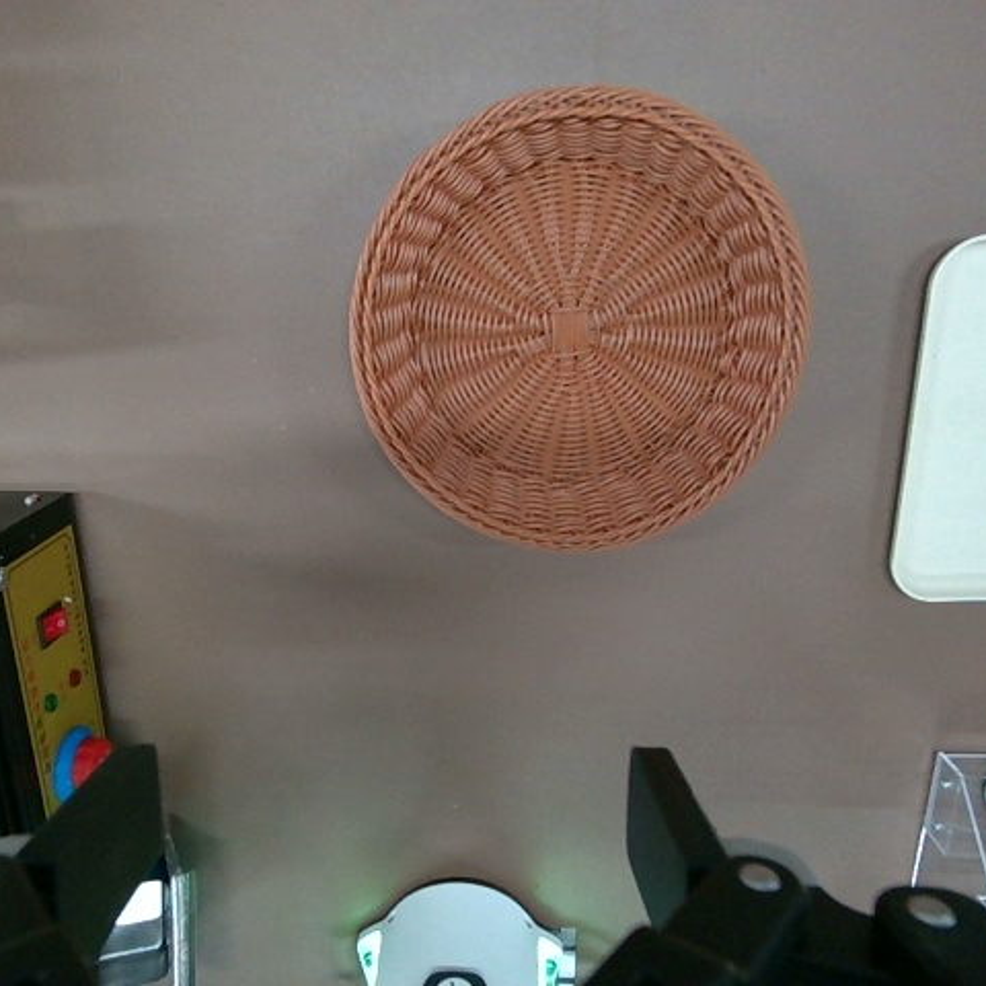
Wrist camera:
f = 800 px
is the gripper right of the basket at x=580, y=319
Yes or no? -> No.
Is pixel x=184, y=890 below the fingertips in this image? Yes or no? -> Yes.
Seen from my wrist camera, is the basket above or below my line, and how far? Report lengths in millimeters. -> 113 up
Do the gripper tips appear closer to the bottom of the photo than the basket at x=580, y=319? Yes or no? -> Yes.
